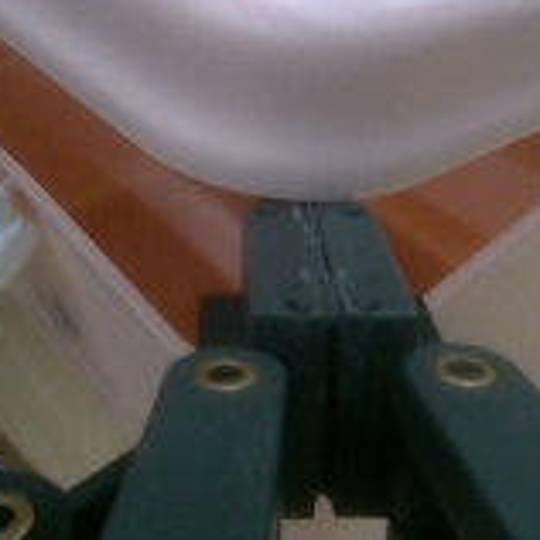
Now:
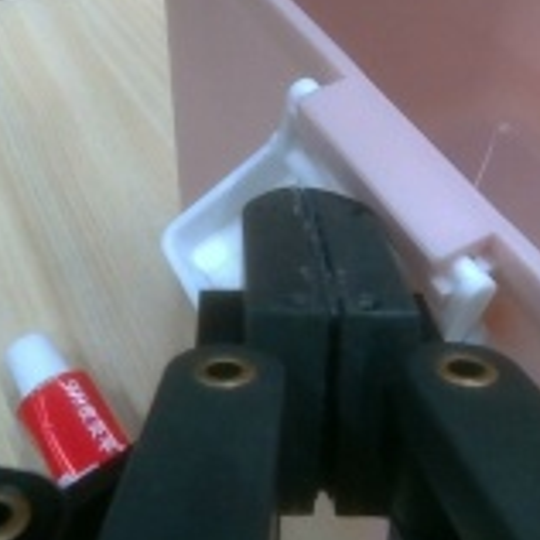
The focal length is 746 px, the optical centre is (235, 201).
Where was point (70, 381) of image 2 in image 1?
out of view
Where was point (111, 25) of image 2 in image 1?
out of view
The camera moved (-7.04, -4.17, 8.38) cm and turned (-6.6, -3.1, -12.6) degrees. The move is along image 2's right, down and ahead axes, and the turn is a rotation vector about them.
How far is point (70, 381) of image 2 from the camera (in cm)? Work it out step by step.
Match in image 1: out of view, so can't triangulate
Depth by eye ≈ 19.0 cm
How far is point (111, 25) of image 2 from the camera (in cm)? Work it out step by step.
Match in image 1: out of view, so can't triangulate
Depth by eye ≈ 32.6 cm
